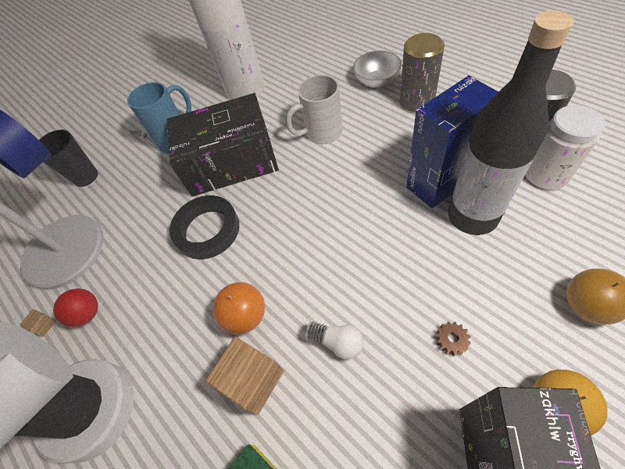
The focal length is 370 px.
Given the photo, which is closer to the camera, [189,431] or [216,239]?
[189,431]

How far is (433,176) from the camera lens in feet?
1.759

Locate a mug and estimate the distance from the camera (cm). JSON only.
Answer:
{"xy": [157, 111], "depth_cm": 66.0}

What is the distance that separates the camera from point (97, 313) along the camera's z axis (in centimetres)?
57.7

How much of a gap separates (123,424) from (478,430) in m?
0.425

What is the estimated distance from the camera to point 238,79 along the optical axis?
0.748 meters

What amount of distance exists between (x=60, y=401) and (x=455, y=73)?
32.87 inches

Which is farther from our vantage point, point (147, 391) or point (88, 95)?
point (88, 95)

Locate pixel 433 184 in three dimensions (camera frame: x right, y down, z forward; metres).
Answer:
(0.180, -0.073, 0.547)

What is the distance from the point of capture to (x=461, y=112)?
46.7 cm

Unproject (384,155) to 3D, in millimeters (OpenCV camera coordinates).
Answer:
(130, -142, 663)

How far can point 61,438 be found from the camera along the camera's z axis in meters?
0.445

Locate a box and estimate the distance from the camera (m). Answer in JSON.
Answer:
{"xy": [220, 145], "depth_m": 0.608}

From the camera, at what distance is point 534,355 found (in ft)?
1.513

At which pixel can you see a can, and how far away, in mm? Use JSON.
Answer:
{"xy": [420, 69], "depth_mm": 625}

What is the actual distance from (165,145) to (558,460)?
2.412 ft

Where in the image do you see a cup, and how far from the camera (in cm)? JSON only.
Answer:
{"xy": [69, 158], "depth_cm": 66.5}

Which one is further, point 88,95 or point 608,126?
point 88,95

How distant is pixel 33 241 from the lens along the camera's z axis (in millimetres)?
653

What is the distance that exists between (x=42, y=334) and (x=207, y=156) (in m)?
0.371

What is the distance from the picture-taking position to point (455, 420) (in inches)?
17.20
